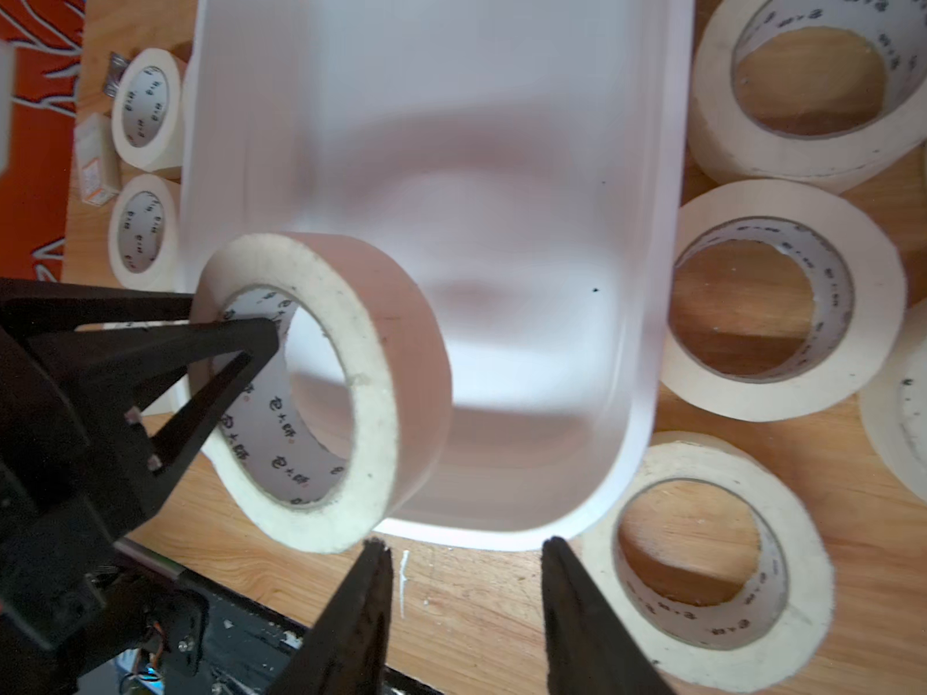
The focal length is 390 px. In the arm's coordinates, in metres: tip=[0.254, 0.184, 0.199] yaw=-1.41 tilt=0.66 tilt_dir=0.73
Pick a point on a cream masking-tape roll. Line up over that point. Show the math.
Cream masking-tape roll: pixel (891, 22)
Spot straight below the gripper: (571, 443)
Offset right in the image: about 0.165 m
Offset up in the image: about 0.210 m
Image right, in the arm's axes = (cos(yaw), sin(yaw)) = (cos(-1.41), sin(-1.41)) = (0.160, -0.987)
Image up, in the arm's axes = (-sin(yaw), cos(yaw)) = (0.987, 0.160)
Move = offset right * image right + offset up * image up = 0.165 * (0.160, -0.987) + 0.210 * (0.987, 0.160) = (0.234, -0.129) m
Goal = tip + move = (0.254, 0.184) + (0.234, -0.129) = (0.488, 0.055) m
Distance to move = sqrt(0.234^2 + (-0.129)^2) = 0.267 m
Lined up already (within 0.02 m)? 0.267 >= 0.02, so no
